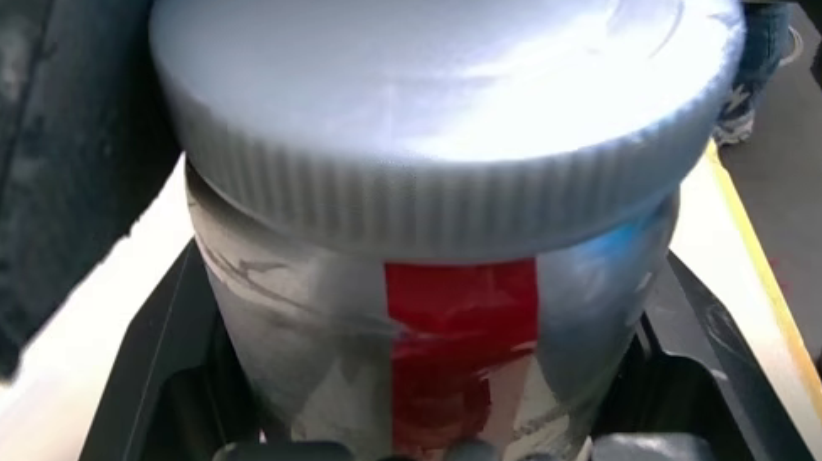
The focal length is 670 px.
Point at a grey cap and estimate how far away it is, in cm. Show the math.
Pixel: (420, 66)
Opposite edges: (157, 65), (735, 65)
Span in the image = 735 − 157 = 578 px
Actual span ≈ 5.4 cm
Depth = focal length × actual span / span in the image = 670 × 5.4 / 578 = 6.3 cm
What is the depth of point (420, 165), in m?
0.053
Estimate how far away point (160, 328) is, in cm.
9.5
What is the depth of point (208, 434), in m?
0.093
